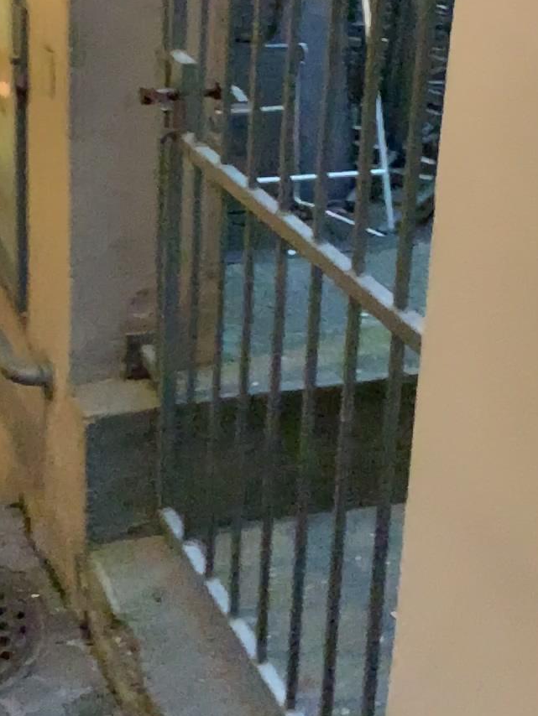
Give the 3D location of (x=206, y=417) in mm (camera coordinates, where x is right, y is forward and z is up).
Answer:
(-132, 2786, -122)

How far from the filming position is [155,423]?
9.24 ft

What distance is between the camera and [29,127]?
280cm

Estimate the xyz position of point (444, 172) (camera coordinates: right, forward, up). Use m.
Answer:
(0.16, 1.23, 0.17)

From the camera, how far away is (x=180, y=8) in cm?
240

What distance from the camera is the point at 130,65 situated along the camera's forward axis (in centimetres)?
248

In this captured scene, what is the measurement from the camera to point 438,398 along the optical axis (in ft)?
4.44

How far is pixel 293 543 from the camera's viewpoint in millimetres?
2337

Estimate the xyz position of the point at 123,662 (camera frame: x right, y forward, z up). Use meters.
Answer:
(-0.28, 2.64, -0.58)

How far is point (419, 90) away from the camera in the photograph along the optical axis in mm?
1660

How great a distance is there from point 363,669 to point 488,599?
997 millimetres

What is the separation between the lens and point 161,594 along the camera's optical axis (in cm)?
273

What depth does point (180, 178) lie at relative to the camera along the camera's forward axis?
2650 millimetres
